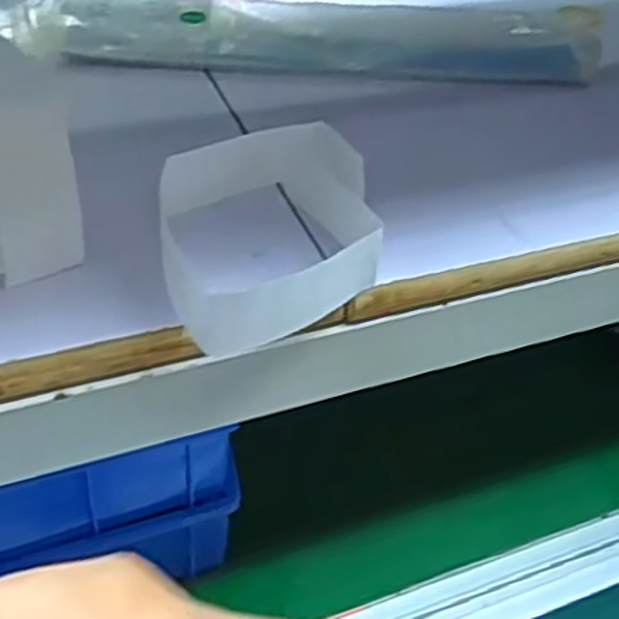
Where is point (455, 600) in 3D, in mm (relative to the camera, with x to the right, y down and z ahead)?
(84, 165, 517)

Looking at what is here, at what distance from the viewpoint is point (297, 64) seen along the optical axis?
19.13 inches

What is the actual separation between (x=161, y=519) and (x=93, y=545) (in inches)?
1.34

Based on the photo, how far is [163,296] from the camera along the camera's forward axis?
34.3 cm

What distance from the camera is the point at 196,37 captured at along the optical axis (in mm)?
487

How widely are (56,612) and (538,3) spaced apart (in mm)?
550

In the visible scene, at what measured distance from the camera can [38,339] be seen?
33.9 cm

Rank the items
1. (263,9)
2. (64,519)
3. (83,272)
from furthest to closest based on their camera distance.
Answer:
(263,9)
(64,519)
(83,272)

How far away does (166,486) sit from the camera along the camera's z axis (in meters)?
0.465

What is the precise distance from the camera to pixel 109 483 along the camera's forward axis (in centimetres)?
45.6

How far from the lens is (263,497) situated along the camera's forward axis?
881 millimetres

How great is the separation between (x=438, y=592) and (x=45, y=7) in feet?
1.281

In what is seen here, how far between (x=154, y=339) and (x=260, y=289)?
0.042m

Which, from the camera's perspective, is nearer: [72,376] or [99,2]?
[72,376]

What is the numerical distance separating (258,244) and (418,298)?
0.070 m

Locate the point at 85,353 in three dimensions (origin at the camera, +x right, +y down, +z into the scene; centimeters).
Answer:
(-7.8, 1.5, 32.2)

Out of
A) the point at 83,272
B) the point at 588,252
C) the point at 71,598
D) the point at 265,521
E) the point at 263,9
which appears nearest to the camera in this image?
the point at 71,598

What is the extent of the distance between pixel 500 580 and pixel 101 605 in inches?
15.62

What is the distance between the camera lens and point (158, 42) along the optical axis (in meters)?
0.485

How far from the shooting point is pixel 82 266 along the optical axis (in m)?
0.349

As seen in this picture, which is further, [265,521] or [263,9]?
[265,521]

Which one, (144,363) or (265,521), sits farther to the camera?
(265,521)

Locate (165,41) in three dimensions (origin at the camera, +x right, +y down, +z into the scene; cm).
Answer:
(-7.8, -14.6, 48.5)
